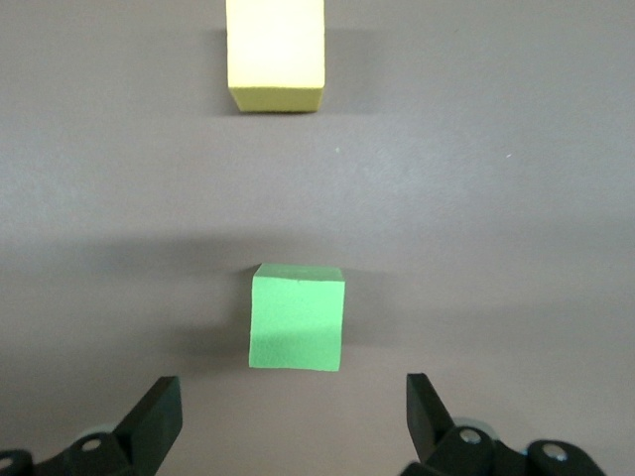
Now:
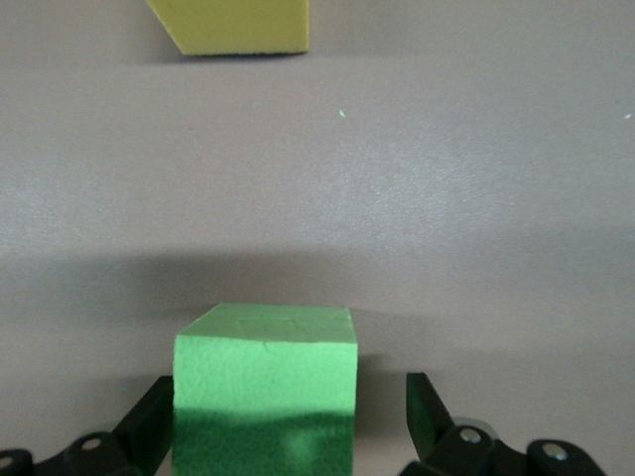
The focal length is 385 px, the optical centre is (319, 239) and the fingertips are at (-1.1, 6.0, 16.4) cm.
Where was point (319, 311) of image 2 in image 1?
[322, 268]
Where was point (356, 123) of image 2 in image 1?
[346, 156]
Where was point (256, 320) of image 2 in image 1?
[289, 271]
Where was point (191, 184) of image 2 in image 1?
[241, 190]
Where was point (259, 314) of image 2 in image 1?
[289, 269]
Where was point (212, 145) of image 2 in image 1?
[256, 166]
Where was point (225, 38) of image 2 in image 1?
[270, 105]
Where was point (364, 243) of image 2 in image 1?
[349, 228]
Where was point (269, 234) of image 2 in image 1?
[290, 222]
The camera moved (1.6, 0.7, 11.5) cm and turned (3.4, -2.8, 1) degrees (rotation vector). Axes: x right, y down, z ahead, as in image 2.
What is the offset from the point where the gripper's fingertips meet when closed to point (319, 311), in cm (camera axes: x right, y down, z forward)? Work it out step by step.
Match in image 1: (322, 268)
Lens distortion: small, but the point shifts too little to triangulate reliably
Depth by eye ≈ 16.7 cm
Right of the camera = (x - centre x) × depth / focal length = (319 - 319) × 16.7 / 385 = 0.0 cm
Down from the camera = (y - centre y) × depth / focal length = (311 - 239) × 16.7 / 385 = 3.1 cm
From the fingertips = (right, down, depth) - fingertips = (0.0, 3.1, 16.7) - (-1.1, 6.0, 16.4) = (1.1, -2.9, 0.3) cm
Is that point where the fingertips would close? no
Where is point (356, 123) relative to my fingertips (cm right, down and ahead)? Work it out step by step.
Match in image 1: (346, 156)
Lens distortion: small
With the camera's turn undone = (346, 156) rotated by (-3.4, 2.8, -1) degrees = (363, 179)
Shift in y = 179 - 123 = 56 px
Pixels from centre = 179 - 239 = -60 px
Depth = (focal length × move down - pixels from centre × move ahead) / shift = (385 × 0.7 - (-60) × 11.5) / 56 = (269.5 - (-690)) / 56 = 959.5 / 56 = 17.1 cm
Right of the camera = (x - centre x) × depth / focal length = (356 - 319) × 17.1 / 385 = 1.6 cm
Down from the camera = (y - centre y) × depth / focal length = (123 - 239) × 17.1 / 385 = -5.2 cm
From the fingertips = (right, down, depth) - fingertips = (1.6, -5.2, 17.1) - (-1.1, 6.0, 16.4) = (2.7, -11.2, 0.7) cm
Is that point where the fingertips would close? no
